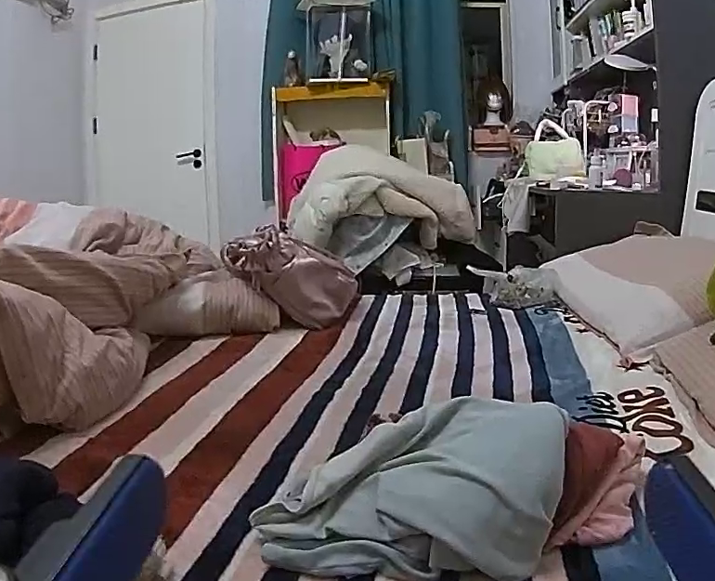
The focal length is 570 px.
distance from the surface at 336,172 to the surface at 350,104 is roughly one hundred eleven centimetres
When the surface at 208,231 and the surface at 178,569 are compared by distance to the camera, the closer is the surface at 178,569.
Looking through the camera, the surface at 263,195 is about three hundred thirty-three centimetres away.
